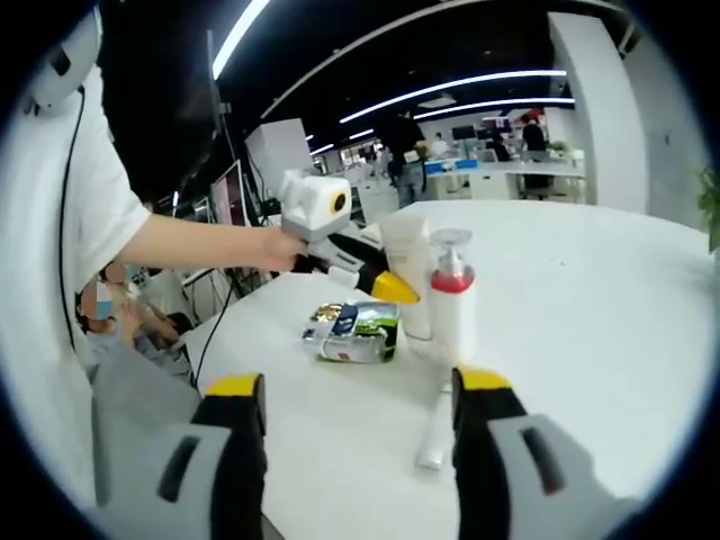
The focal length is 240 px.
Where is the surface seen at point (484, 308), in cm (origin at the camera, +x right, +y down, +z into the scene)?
(19.8, 6.2, 32.9)

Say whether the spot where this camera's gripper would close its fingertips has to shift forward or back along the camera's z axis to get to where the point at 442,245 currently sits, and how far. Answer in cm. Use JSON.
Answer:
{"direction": "forward", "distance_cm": 7.4}

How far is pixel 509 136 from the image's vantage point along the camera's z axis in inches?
125.37

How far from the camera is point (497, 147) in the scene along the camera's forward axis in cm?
303.1

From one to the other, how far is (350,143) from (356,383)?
544.1 cm

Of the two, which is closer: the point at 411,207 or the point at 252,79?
the point at 411,207

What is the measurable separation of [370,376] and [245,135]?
5.559m

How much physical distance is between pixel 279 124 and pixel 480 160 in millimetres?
3933

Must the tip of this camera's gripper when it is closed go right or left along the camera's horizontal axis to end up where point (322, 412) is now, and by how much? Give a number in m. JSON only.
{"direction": "left", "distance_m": 0.054}

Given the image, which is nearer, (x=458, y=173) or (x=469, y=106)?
(x=458, y=173)

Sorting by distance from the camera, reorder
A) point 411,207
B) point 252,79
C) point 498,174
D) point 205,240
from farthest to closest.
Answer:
point 252,79, point 498,174, point 411,207, point 205,240

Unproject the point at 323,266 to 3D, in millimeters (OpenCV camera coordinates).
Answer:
(-38, -4, 263)

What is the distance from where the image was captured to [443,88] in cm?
367.9

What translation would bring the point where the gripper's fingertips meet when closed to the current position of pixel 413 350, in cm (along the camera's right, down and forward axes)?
(6.1, 5.1, 16.3)

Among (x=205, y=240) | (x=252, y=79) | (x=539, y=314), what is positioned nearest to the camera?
(x=205, y=240)

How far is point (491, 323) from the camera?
0.976 feet

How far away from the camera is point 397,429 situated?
0.201 m

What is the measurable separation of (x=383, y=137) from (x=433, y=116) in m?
3.838

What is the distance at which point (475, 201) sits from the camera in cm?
93.4

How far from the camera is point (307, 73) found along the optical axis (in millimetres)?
2547

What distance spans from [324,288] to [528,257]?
1.548 ft

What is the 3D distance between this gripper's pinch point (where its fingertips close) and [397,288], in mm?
119

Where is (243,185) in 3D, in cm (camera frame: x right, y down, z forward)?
(-33.5, -24.8, 60.4)

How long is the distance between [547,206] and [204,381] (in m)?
1.153

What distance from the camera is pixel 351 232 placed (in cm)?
29.7

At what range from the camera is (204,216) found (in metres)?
1.351
